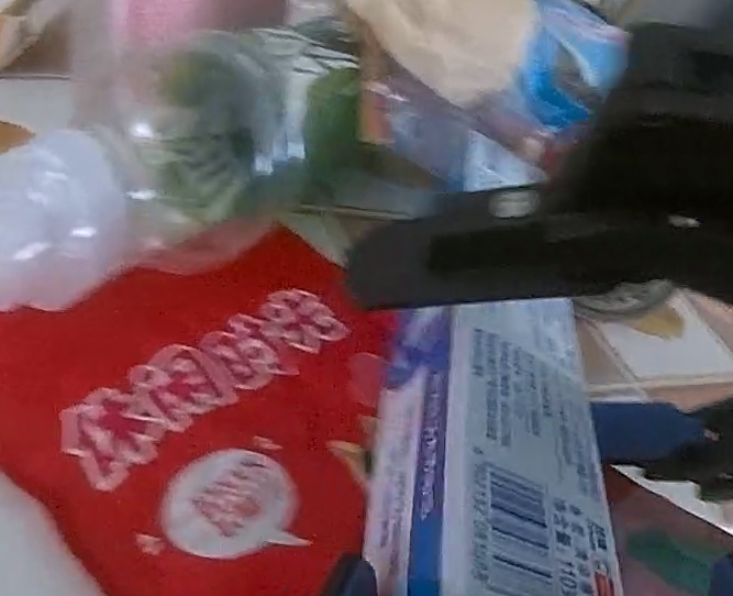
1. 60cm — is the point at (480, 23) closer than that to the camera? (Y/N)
Y
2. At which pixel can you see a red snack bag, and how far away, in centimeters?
(186, 456), 15.3cm
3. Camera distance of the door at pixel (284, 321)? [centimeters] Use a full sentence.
I can't spot any door.
